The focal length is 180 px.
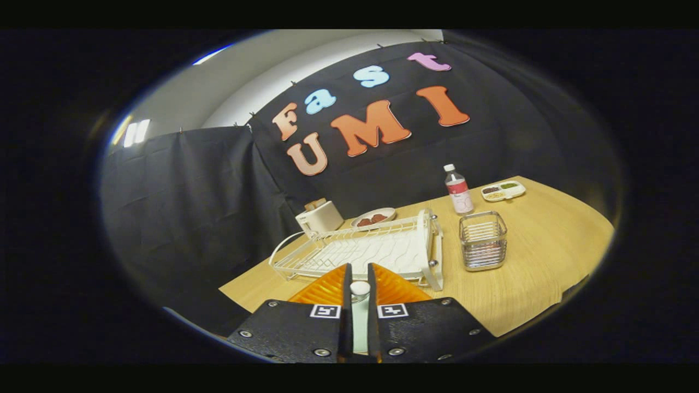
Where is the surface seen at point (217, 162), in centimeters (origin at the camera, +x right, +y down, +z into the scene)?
(-87.6, -29.8, 86.5)

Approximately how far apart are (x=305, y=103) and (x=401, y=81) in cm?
55.1

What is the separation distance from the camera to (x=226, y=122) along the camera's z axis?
1.094m

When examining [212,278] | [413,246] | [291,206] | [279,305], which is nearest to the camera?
[279,305]

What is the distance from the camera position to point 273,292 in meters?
0.425

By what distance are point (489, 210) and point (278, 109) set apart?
125.9cm

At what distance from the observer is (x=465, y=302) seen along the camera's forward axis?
0.195m

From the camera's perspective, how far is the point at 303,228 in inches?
30.38

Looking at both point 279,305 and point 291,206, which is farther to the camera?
point 291,206

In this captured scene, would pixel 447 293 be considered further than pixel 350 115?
No

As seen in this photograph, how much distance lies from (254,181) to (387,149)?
0.893 meters

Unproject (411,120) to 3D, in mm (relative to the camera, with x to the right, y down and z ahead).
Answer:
(247, -413, 667)

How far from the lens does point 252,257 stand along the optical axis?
975 millimetres

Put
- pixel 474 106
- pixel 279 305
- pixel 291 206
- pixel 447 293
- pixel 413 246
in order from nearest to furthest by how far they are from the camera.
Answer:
pixel 279 305 < pixel 447 293 < pixel 413 246 < pixel 474 106 < pixel 291 206

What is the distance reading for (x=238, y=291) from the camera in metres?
0.496

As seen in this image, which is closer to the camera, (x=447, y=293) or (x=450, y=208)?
(x=447, y=293)

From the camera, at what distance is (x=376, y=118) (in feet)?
2.394

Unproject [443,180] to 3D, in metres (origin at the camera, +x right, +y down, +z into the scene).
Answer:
(0.388, -0.116, 0.703)

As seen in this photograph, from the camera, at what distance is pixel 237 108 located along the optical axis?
40.94 inches

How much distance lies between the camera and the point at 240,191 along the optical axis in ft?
3.204

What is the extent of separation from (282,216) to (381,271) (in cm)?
117.1

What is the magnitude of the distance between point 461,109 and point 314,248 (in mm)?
921

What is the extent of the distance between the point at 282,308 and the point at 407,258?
0.369 meters
